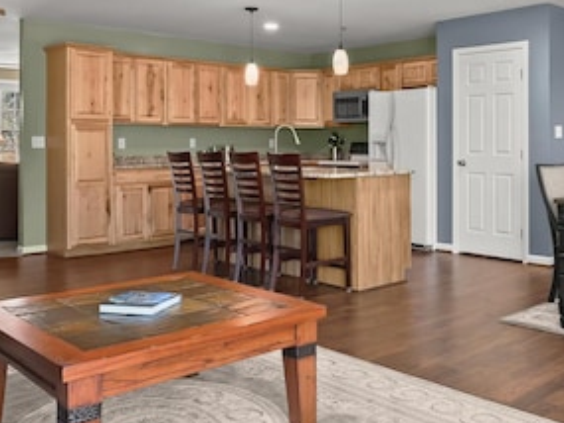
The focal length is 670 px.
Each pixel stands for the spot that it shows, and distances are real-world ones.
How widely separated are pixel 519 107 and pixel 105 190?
4.37m

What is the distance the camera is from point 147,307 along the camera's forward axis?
2.71 metres

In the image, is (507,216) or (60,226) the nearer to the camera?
(507,216)

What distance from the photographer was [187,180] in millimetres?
6517

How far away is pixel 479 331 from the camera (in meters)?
4.03

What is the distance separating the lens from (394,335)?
4.04 m

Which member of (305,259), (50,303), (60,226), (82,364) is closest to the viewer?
(82,364)

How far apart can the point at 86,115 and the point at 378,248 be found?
3.61 m

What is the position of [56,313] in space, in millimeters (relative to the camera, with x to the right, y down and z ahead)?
(-854, 379, 2831)

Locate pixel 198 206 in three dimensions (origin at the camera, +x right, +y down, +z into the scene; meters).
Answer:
(-0.74, -0.07, 6.44)

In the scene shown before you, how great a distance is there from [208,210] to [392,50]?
3.54 metres

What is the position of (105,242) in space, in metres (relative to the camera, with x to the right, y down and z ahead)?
(-1.82, 0.29, 7.56)

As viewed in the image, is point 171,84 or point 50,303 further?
point 171,84

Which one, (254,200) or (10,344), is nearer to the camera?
(10,344)

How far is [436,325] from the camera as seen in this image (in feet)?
13.8

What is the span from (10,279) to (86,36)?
9.71ft

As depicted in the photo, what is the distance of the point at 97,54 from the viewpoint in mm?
7332

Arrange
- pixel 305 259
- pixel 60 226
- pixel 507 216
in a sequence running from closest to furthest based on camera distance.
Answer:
pixel 305 259 → pixel 507 216 → pixel 60 226

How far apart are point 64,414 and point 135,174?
5696 millimetres

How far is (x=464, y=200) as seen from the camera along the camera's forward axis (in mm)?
6749

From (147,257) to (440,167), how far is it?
3.17 m

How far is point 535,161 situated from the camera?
5969 mm

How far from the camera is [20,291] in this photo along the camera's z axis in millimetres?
5671
